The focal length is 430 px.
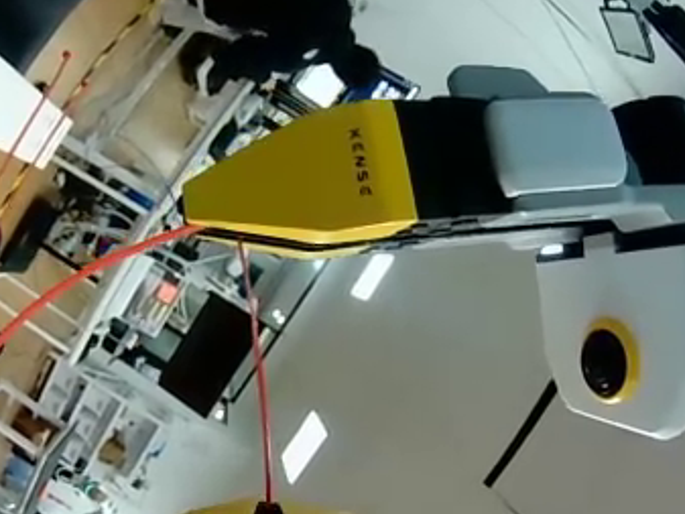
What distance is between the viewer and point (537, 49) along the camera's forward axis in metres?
2.345

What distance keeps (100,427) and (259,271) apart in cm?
323.6

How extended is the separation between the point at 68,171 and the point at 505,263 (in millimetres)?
2838

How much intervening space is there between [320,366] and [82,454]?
9.532ft

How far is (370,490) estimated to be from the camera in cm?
244.2

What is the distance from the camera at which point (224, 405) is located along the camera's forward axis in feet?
18.585

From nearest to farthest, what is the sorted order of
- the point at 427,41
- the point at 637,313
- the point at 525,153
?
1. the point at 525,153
2. the point at 637,313
3. the point at 427,41

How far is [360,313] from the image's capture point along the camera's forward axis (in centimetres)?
459.8

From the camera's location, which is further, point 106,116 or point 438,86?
point 438,86

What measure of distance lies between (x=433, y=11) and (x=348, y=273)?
385.7 centimetres

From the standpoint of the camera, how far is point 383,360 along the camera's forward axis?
3512 millimetres

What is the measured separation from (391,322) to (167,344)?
3.445 meters

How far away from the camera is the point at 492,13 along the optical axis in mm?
2286

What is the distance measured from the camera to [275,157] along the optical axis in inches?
3.46

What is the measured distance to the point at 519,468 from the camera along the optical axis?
1665mm

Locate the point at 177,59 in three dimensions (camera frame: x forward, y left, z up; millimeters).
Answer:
(2720, 1115, 1472)

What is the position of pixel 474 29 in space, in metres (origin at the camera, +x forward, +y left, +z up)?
(2.543, -0.947, 1.558)

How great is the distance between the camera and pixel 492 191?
0.085 m

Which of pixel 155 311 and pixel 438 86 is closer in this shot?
pixel 155 311

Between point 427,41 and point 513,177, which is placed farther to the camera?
point 427,41

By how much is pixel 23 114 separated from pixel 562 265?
390mm

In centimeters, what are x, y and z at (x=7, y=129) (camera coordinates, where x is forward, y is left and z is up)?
(26.3, 26.6, 11.9)

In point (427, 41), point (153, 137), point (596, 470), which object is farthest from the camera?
point (153, 137)
